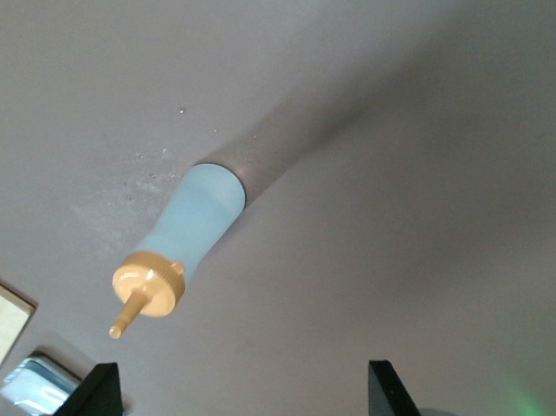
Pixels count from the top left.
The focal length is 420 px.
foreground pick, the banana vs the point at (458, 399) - No banana in view
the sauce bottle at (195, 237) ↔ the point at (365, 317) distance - 9.8 inches
